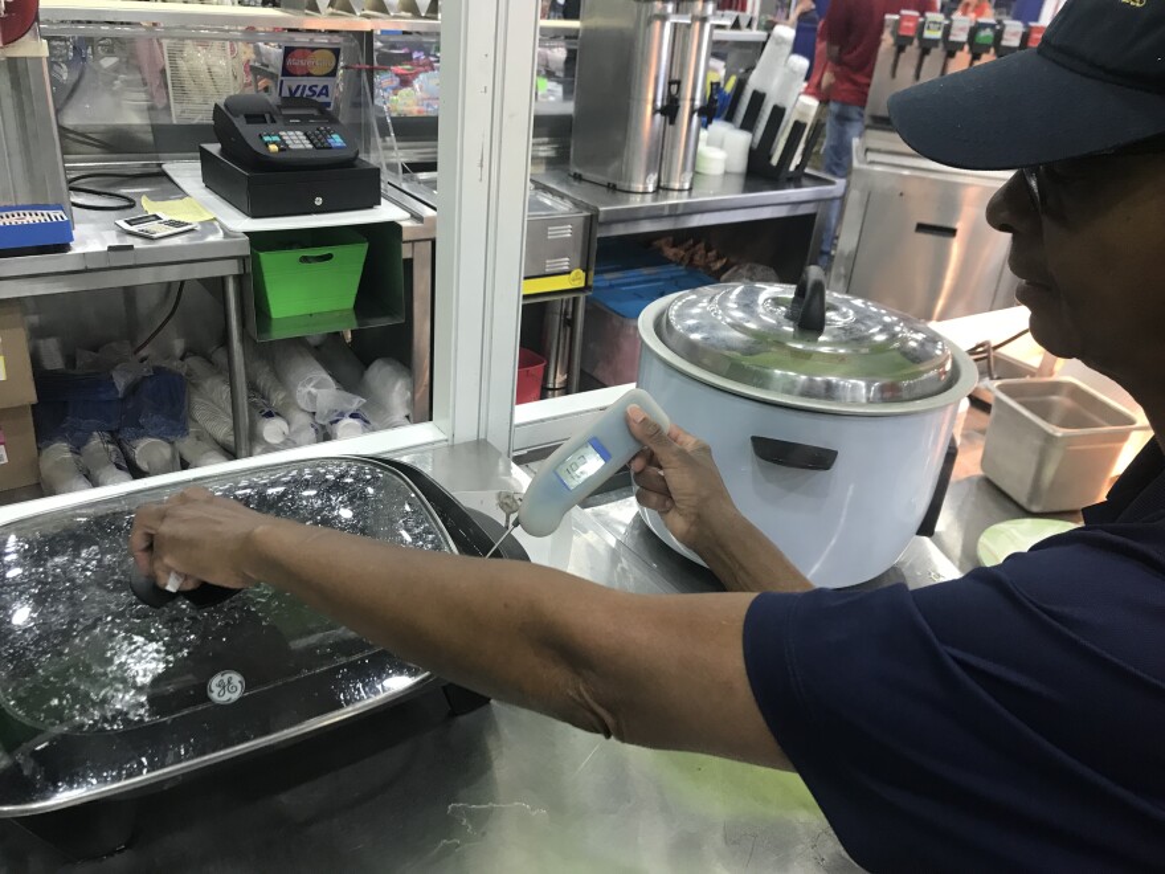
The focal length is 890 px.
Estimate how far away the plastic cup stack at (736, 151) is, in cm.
305.3
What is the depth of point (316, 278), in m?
2.189
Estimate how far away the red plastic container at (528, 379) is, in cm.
259.4
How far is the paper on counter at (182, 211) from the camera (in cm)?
205.7
